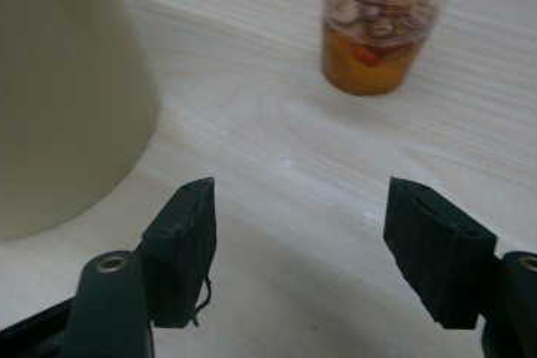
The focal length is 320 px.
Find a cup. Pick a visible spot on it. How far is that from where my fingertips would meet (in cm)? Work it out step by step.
Where the fingertips would meet: pixel (297, 203), depth ≈ 11.2 cm
Cup: pixel (375, 45), depth ≈ 14.6 cm
Ahead = object depth − fingertip depth = 14.6 − 11.2 = 3.4 cm
Right of the fingertips ≈ 3.8 cm
Down from the fingertips ≈ -6.9 cm
Distance = √(ahead² + right² + down²) = √(3.4² + 3.8² + (-6.9)²) = 8.6 cm
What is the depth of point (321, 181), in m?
0.15
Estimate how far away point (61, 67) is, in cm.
11.1
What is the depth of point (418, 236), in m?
0.08
